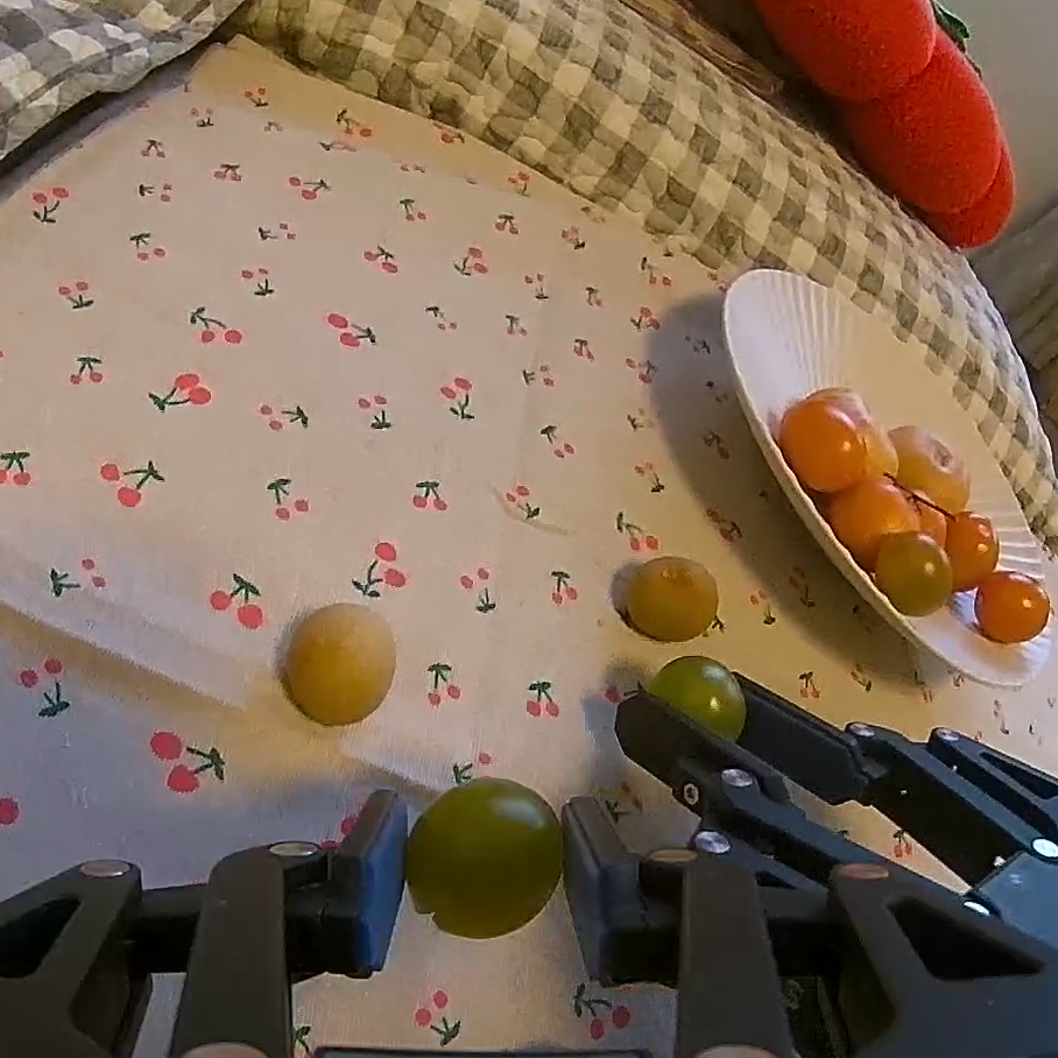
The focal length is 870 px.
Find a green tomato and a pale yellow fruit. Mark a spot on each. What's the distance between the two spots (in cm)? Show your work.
Green tomato: at (485, 855), depth ~ 14.4 cm
Pale yellow fruit: at (343, 655), depth ~ 19.3 cm
Gap in the image plane ~ 4.5 cm
Depth gap = 19.3 - 14.4 = 4.9 cm
Straight-line distance = sqrt(gap in the image plane**2 + depth gap**2) = sqrt(4.5**2 + 4.9**2) = 6.7 cm
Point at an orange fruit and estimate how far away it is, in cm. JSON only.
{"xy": [822, 445], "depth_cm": 29.9}
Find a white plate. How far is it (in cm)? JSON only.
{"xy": [796, 334], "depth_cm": 36.7}
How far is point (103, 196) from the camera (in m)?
0.248
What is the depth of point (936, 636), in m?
0.306
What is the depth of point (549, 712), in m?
0.238
